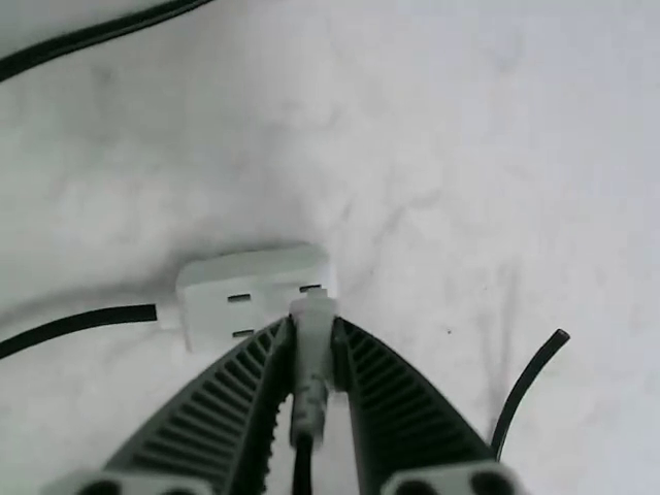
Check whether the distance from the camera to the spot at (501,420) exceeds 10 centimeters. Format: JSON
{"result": true}
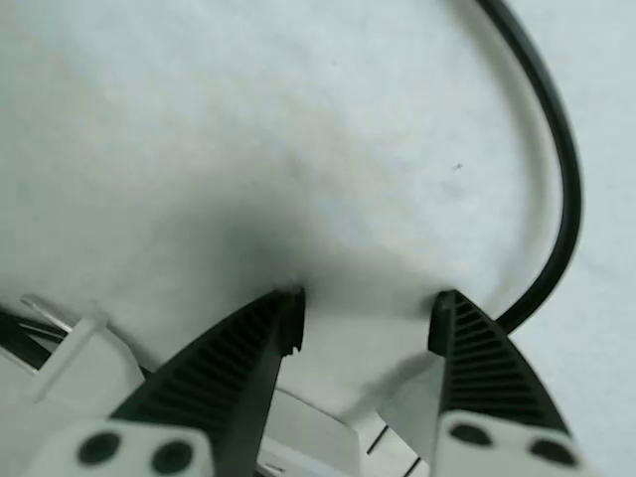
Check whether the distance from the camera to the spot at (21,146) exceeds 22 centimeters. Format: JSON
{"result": false}
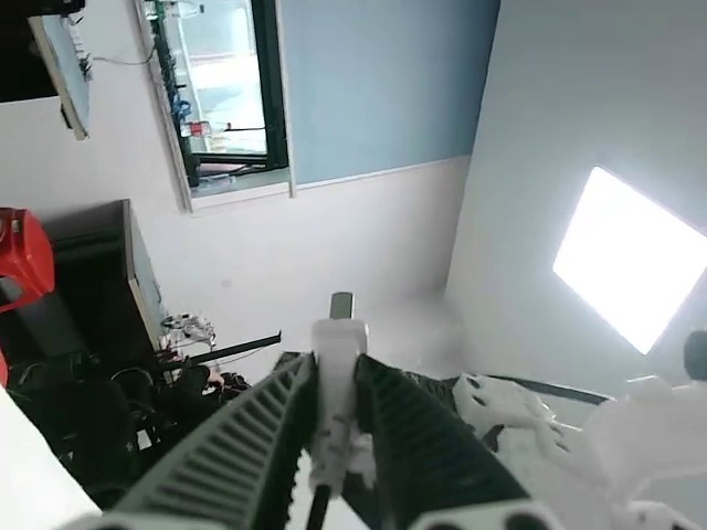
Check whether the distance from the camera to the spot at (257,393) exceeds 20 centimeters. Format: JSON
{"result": false}
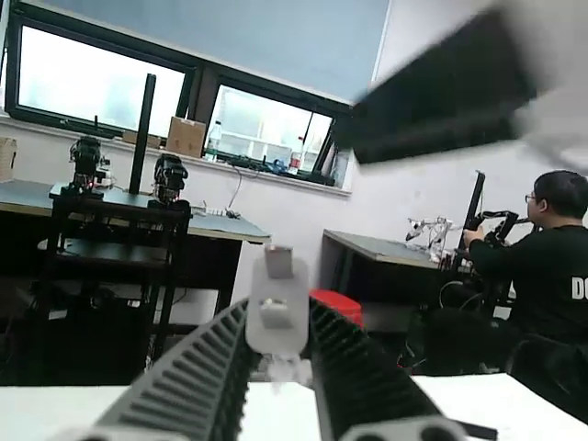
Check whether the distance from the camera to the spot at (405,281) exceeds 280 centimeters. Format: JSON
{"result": false}
